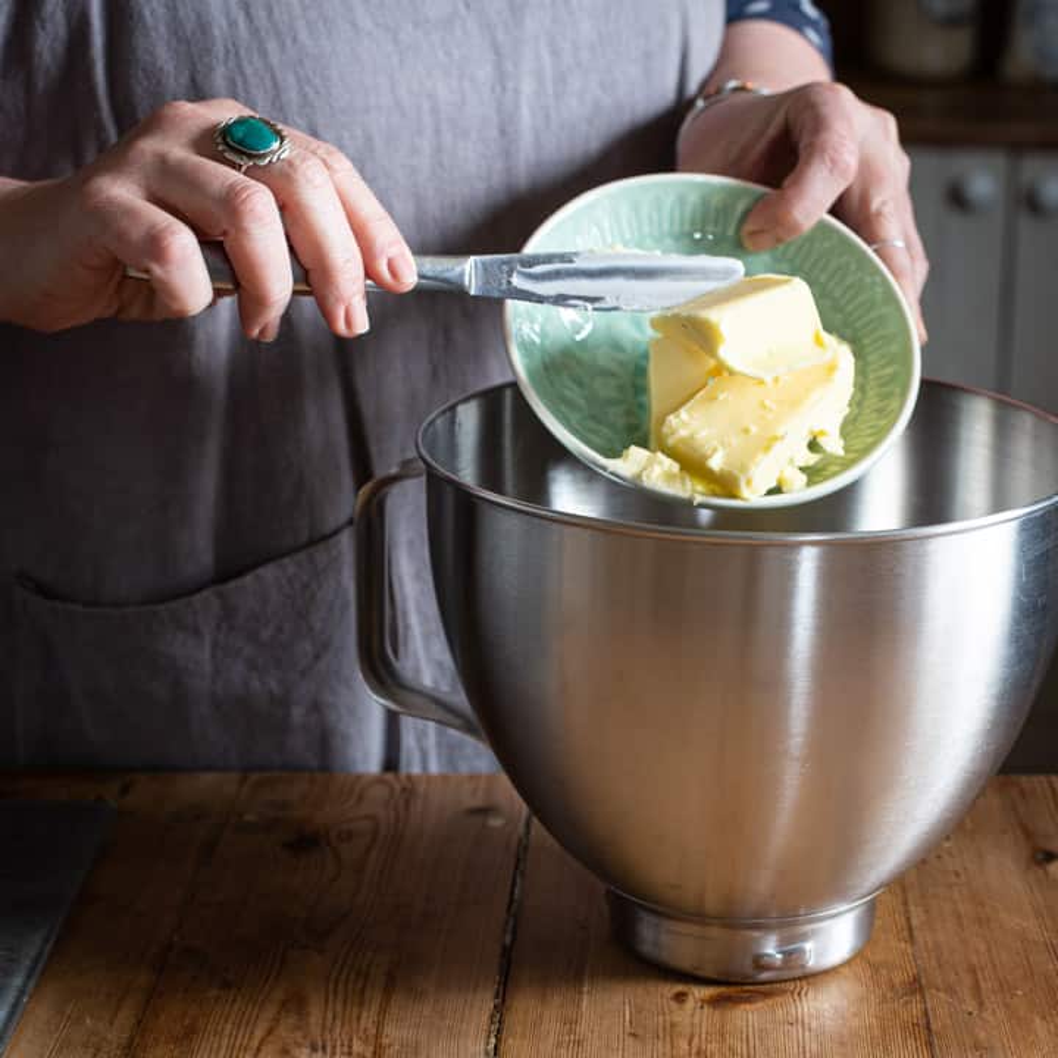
How much length does the knife handle at (425, 266) have? (Unit: centimeters)
11.6cm
I'm curious how wide the green ceramic bowl at (613, 344) is. (Unit: centimeters)
15.4cm
What depth does the camera see the green ceramic bowl at (613, 344) at? (Unit: centimeters)
93.8cm
